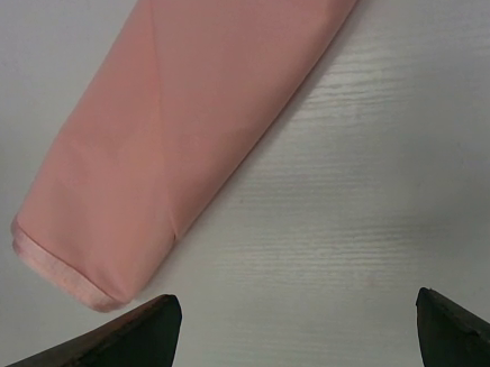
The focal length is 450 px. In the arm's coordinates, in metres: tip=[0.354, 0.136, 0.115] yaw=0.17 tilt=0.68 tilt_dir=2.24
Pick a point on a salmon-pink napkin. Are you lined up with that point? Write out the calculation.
Salmon-pink napkin: at (214, 49)
Where the gripper would land, going straight down: (363, 237)
Gap right in the picture ≈ -0.058 m
Gap up in the picture ≈ 0.088 m
Picture right, in the arm's axes = (cos(yaw), sin(yaw)) = (cos(0.17), sin(0.17)) = (0.986, 0.169)
Picture up, in the arm's axes = (-sin(yaw), cos(yaw)) = (-0.169, 0.986)
Move = gap right · picture right + gap up · picture up = -0.058 · (0.986, 0.169) + 0.088 · (-0.169, 0.986) = (-0.072, 0.077) m
Goal = tip + move = (0.354, 0.136) + (-0.072, 0.077) = (0.282, 0.213) m
Length of the move = √((-0.072)² + 0.077²) = 0.105 m
Lined up (within 0.02 m)? 0.105 ≥ 0.02, so no
